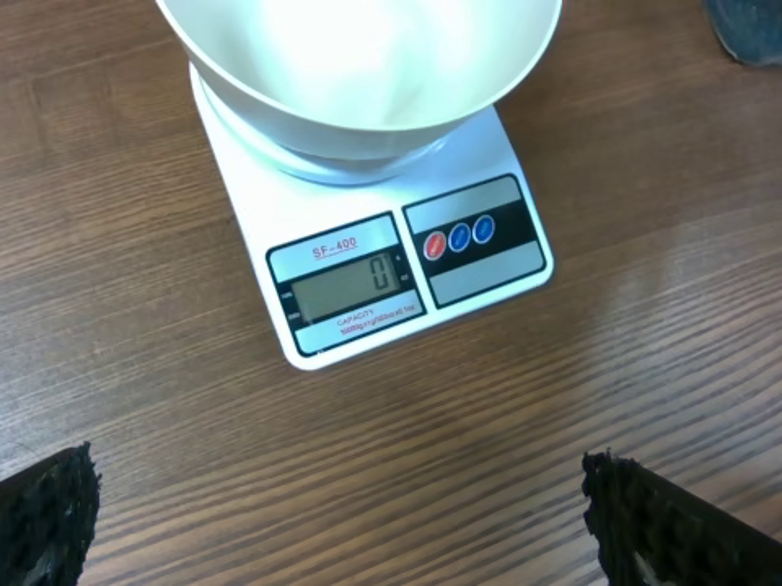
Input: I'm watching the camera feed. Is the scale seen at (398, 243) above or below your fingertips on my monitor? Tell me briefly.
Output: In the image, the scale seen at (398, 243) is above the fingertips.
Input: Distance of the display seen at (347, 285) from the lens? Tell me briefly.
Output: Around 26.0 centimeters.
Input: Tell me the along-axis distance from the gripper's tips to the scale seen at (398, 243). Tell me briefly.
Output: 18.1 centimeters.
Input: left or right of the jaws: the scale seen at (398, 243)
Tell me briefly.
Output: Hmm, right.
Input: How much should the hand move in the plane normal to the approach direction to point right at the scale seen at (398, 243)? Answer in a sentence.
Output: To center the scale seen at (398, 243) on the tool axis, the gripper moves 2.2 centimeters to the right and 2.2 centimeters down.
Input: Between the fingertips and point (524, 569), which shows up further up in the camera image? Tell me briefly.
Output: The fingertips are further up in the camera image.
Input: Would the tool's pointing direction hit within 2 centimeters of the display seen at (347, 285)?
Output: no
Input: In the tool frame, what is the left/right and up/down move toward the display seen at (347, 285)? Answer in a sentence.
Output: It's 0.3 centimeters to the left and 3.8 centimeters down in the gripper's frame.
